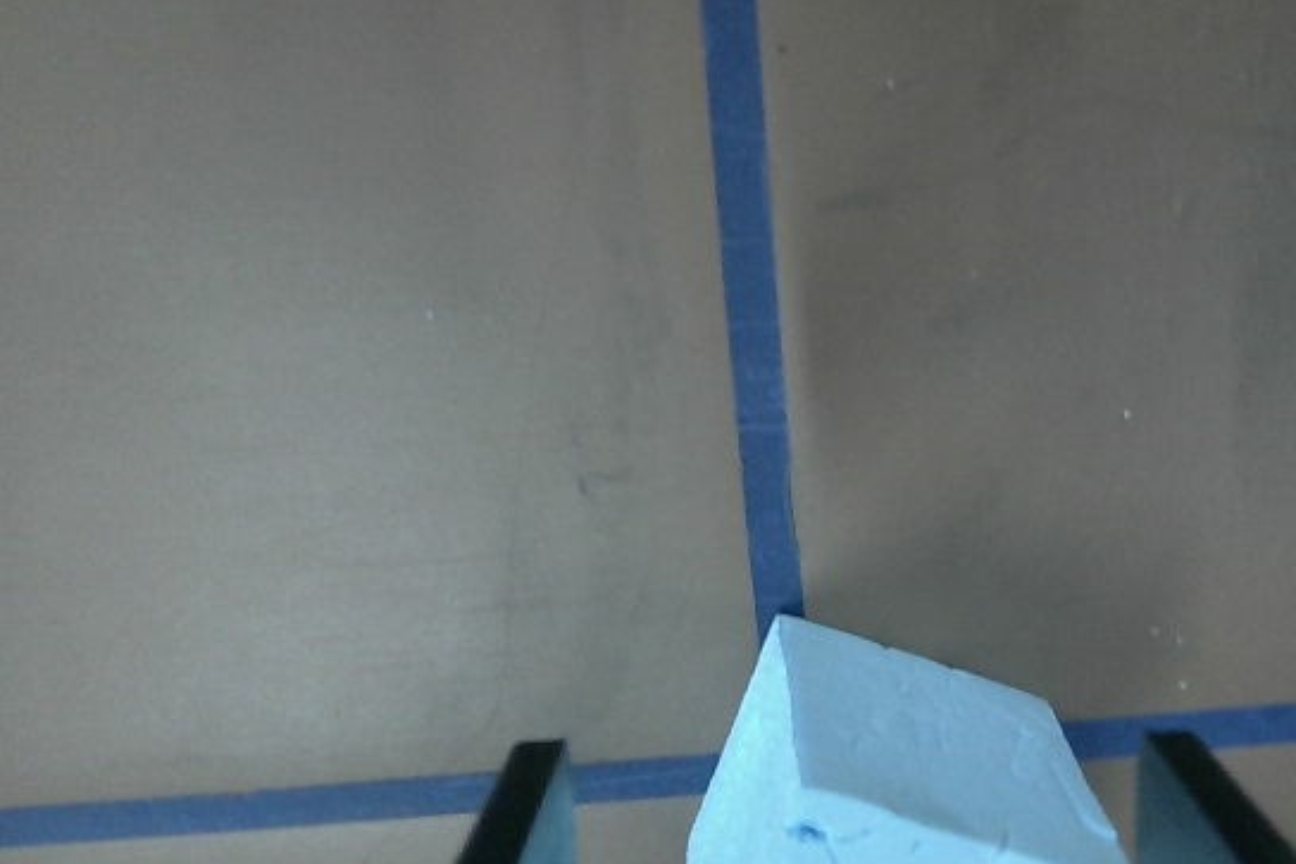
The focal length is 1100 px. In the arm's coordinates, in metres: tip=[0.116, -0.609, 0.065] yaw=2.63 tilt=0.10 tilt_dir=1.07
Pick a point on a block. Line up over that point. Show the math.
Block: at (904, 817)
Going straight down, the gripper lands at: (826, 596)
Gap right in the image ≈ 0.009 m
Gap up in the image ≈ -0.013 m
Image right, in the arm's axes = (cos(yaw), sin(yaw)) = (cos(2.63), sin(2.63)) = (-0.872, 0.490)
Image up, in the arm's axes = (-sin(yaw), cos(yaw)) = (-0.490, -0.872)
Move = gap right × image right + gap up × image up = 0.009 × (-0.872, 0.490) + (-0.013) × (-0.490, -0.872) = (-0.001, 0.016) m
Target = tip + move = (0.116, -0.609) + (-0.001, 0.016) = (0.115, -0.593) m
Distance to move = √((-0.001)² + 0.016²) = 0.016 m
Lined up before moving (within 0.02 m)? 0.016 < 0.02, so yes
